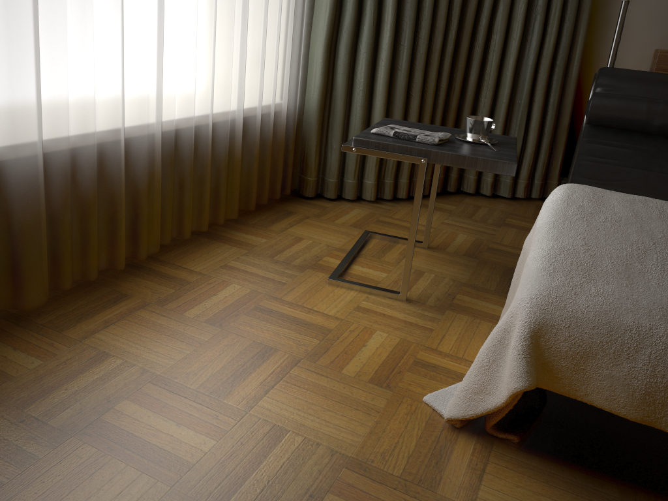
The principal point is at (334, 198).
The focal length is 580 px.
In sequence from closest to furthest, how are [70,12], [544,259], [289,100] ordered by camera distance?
[544,259] < [70,12] < [289,100]

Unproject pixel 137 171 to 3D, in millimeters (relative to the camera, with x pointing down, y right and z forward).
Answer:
(-88, -632, 1851)

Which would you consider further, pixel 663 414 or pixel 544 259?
pixel 544 259

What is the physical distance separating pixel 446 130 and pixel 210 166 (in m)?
0.90

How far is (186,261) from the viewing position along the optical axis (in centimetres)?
205

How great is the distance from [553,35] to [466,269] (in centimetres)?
152

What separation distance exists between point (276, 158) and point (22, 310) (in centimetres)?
134

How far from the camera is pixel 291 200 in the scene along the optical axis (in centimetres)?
286

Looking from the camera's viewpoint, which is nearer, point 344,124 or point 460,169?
point 344,124

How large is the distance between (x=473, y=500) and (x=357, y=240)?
1.37 metres

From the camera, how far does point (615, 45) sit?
2.62m

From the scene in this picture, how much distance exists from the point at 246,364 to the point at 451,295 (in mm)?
827

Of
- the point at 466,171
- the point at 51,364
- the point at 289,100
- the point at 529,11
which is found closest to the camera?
the point at 51,364

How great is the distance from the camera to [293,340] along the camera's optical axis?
1625 millimetres

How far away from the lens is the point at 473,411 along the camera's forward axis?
1.29 meters

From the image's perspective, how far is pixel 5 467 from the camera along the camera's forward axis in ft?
3.60

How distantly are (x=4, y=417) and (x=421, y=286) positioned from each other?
1.32 m

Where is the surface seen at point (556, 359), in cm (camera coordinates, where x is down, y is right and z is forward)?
(33, 46, 118)

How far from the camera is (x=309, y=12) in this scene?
266cm

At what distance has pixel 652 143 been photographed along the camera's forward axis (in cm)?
225

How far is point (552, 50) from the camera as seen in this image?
3050 mm

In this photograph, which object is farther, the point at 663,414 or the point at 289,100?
the point at 289,100

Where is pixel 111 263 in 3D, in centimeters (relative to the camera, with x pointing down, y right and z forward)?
(21, -71, 184)
